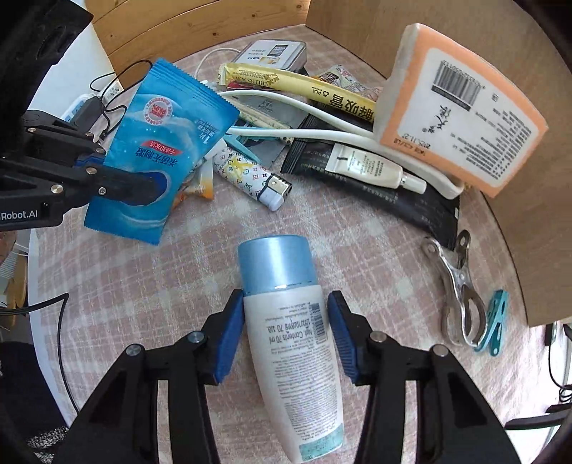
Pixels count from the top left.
Checking: how far is the blue cap located at x=277, y=265 from my camera right now, in cm? Roughly is fine.
11 cm.
Distance between the blue cap located at x=277, y=265 and the point at x=329, y=214 please
I need it in cm. Roughly is fine.
6 cm.
Would you say the point at x=175, y=177 or the point at x=339, y=207 is farther from the camera?
The point at x=339, y=207.
How far is the point at x=398, y=274 from me, looking through this camera, in cm? Roughly is fine.
13 cm.
Say how much deeper the point at x=329, y=214 sits than the point at x=260, y=283. I need it in cm. Roughly is fine.
4 cm.
Could you estimate how far the point at x=441, y=322 is from the camera, in cm? Roughly is fine.
12 cm.
